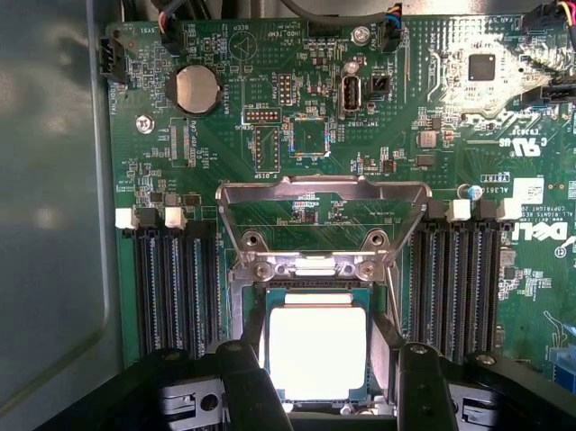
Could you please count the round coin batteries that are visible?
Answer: There is one round coin battery visible.
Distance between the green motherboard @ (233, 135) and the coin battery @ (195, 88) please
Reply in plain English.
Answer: Around 2.5 centimetres, point to point.
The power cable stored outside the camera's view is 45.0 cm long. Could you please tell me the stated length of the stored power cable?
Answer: The stored power cable is stated to be 45.0 cm long.
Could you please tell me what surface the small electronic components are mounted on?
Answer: A green circuit board
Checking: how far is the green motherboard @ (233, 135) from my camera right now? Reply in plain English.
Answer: I'd say 15.6 centimetres.
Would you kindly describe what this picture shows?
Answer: The picture shows a green Dell motherboard with an open metal frame over its processor socket, memory slots on both sides, and dark gripper parts at the bottom edge.
